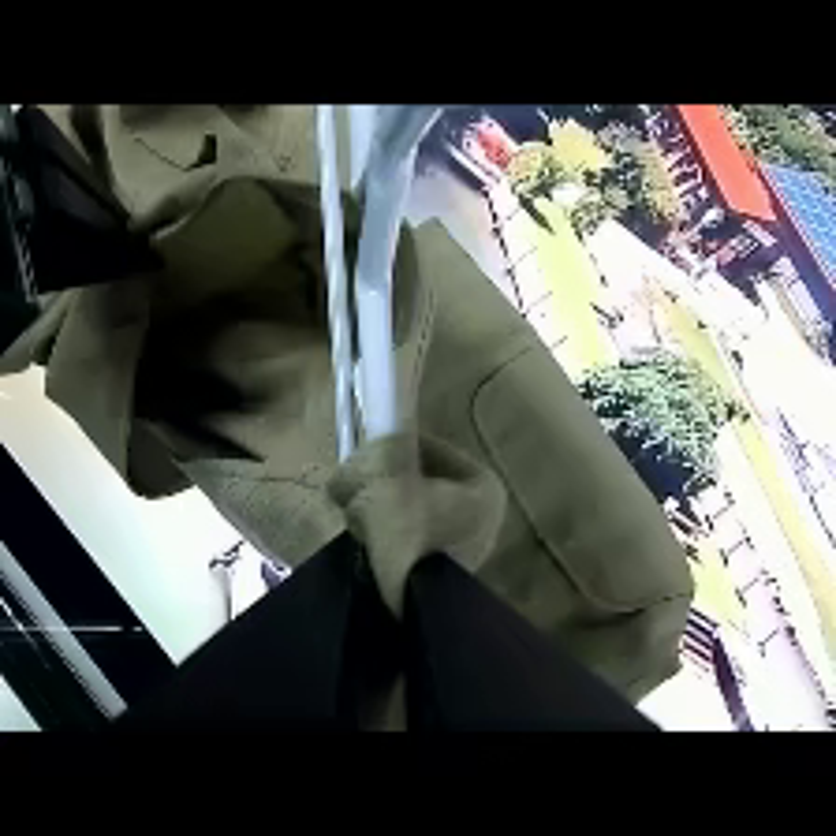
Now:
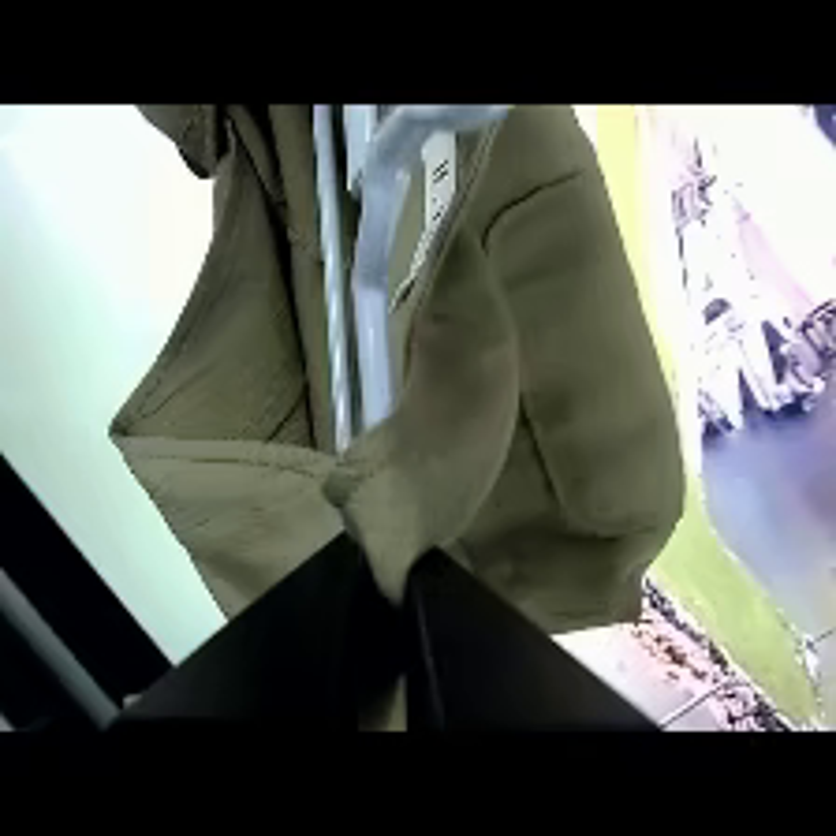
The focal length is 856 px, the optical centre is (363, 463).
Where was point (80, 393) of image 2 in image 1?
[176, 533]
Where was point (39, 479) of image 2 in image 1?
[138, 607]
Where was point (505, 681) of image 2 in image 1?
on the gripper
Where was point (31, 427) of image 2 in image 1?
[135, 563]
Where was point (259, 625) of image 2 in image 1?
on the gripper
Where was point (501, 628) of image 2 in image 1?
on the gripper
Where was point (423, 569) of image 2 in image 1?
on the gripper
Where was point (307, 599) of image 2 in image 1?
on the gripper
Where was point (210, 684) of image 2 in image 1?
on the gripper
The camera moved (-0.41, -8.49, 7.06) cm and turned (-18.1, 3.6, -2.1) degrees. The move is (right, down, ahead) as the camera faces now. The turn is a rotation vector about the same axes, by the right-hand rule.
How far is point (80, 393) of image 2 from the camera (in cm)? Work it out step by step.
Same point in image 1: (176, 533)
Lens distortion: small
Corrected for the turn = (176, 533) rotated by (18.1, -3.6, 2.1) degrees = (115, 249)
Disparity in y = 249 − 393 = -144 px
Pixels from centre = 249 − 463 = -214 px
Depth = (focal length × move down − pixels from centre × move ahead) / disparity = (856 × (-8.49) − (-214) × 7.06) / (-144) = (-7267.44 − (-1510.84)) / (-144) = -5756.6 / (-144) = 40.0 cm
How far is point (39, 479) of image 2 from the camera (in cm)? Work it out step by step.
Same point in image 1: (138, 607)
Lens distortion: small
Corrected for the turn = (138, 607) rotated by (18.1, -3.6, 2.1) degrees = (79, 325)
Disparity in y = 325 − 479 = -154 px
Pixels from centre = 325 − 463 = -138 px
Depth = (focal length × move down − pixels from centre × move ahead) / disparity = (856 × (-8.49) − (-138) × 7.06) / (-154) = (-7267.44 − (-974.28)) / (-154) = -6293.16 / (-154) = 40.9 cm
